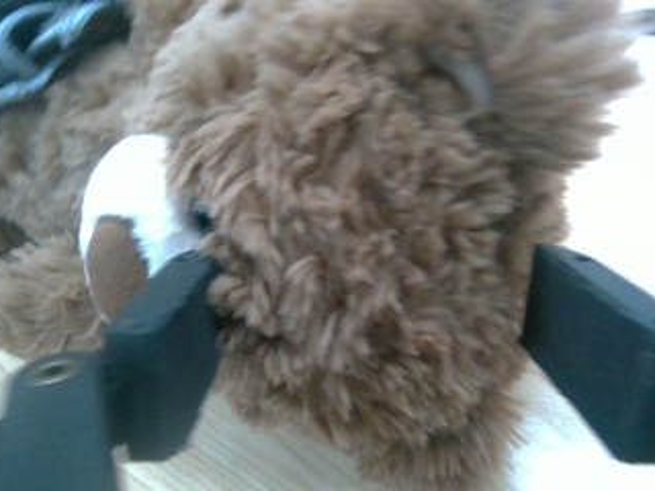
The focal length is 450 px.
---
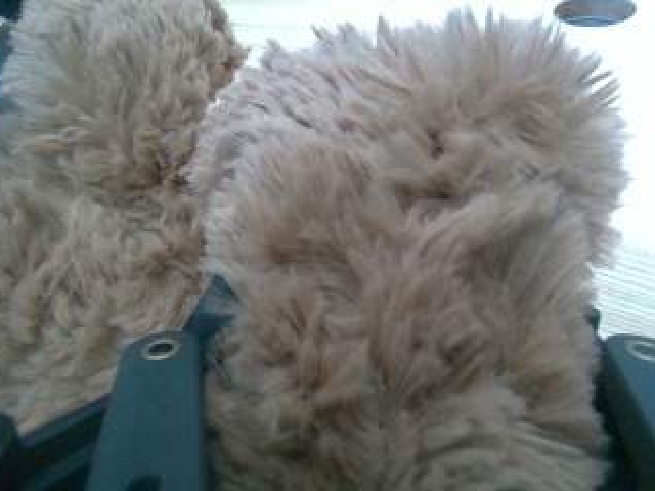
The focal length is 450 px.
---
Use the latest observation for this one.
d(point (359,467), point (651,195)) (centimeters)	19.1
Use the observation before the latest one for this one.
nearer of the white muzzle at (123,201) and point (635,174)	white muzzle at (123,201)
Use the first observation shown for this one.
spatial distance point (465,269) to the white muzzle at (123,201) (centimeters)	7.6
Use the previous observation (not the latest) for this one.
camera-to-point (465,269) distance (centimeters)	8.7
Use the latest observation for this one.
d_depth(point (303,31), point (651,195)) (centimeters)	17.9
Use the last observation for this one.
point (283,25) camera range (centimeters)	38.2
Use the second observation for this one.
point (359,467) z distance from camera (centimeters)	6.4
